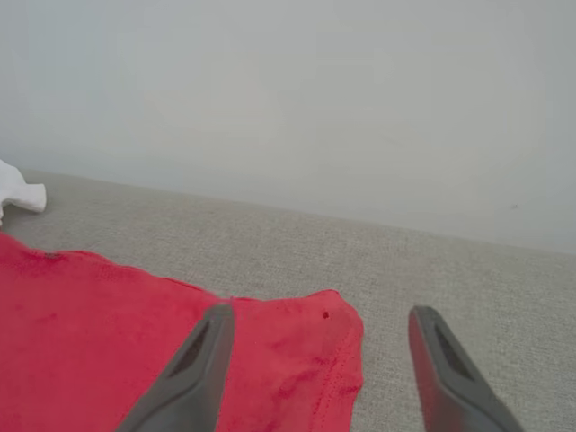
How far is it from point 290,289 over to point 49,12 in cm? 45.6 cm
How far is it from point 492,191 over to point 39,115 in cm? 57.2 cm
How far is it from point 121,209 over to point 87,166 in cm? 29.5 cm
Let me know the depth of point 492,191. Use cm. 48.3 cm
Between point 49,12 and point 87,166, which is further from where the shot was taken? point 87,166
